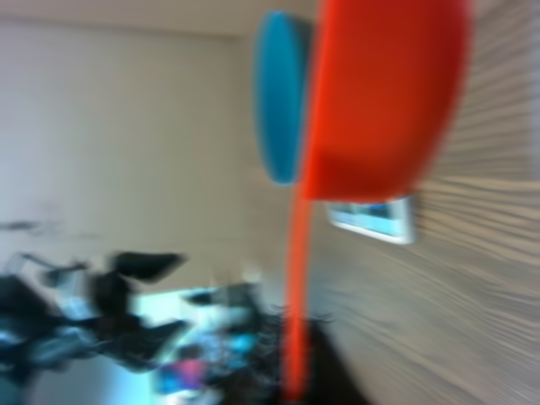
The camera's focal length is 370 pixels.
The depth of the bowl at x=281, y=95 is 43.9 cm.
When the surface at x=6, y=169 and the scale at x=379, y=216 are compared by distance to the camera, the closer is the scale at x=379, y=216.
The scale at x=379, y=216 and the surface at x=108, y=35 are 93.4 cm apart.
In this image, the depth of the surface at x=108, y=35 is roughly 98.4 cm.
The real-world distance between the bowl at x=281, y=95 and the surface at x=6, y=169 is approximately 85.3 cm.
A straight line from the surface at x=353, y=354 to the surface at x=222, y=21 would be 84.5 cm long.
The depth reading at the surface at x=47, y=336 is 46.5 cm.
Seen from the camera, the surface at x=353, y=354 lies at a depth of 48.5 cm.
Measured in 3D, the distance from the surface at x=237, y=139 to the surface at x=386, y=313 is 81.7 cm.
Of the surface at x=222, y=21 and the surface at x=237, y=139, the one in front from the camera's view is the surface at x=222, y=21.
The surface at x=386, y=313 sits 39.2 cm from the camera.
